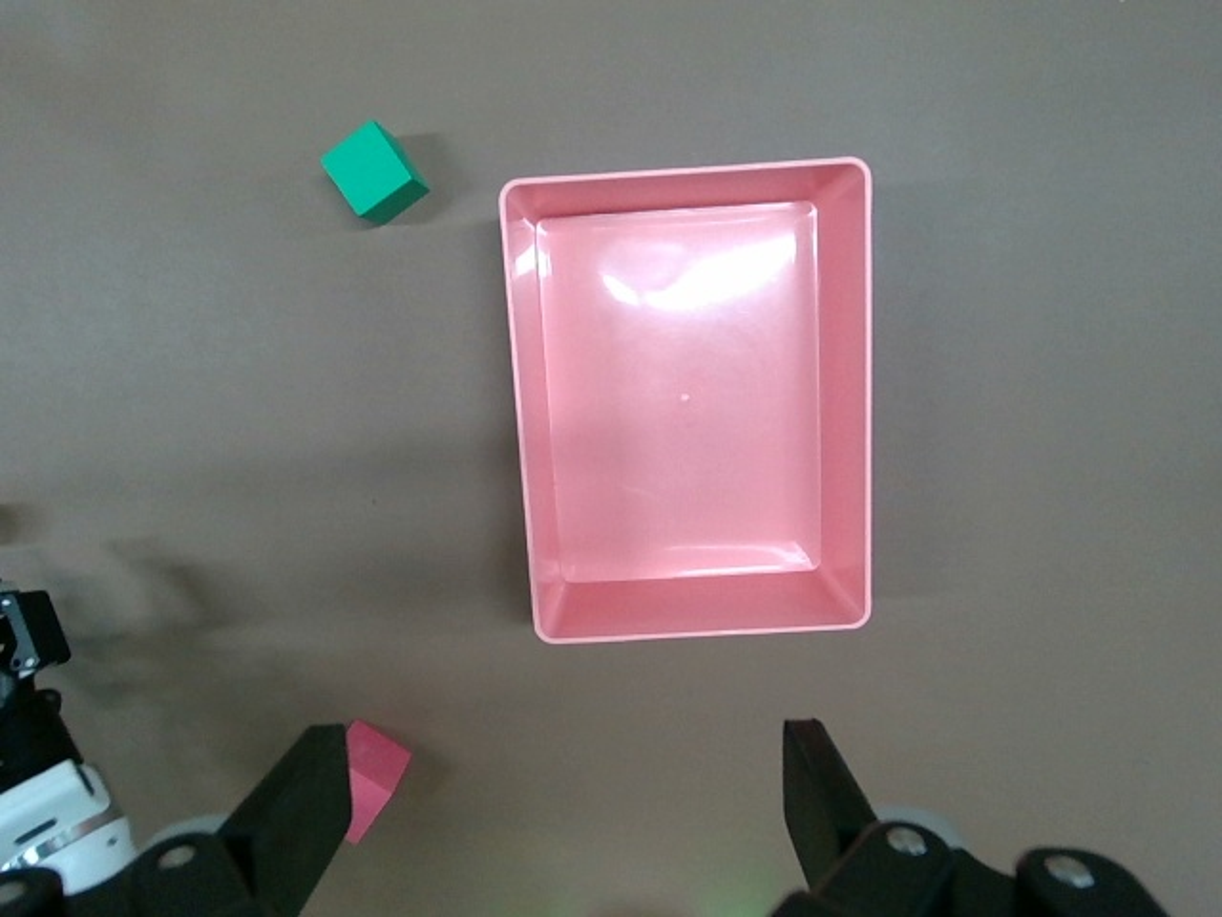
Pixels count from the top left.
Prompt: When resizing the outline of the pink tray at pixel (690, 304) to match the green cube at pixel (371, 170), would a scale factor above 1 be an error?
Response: Yes.

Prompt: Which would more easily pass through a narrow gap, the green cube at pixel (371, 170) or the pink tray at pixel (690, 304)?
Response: The green cube.

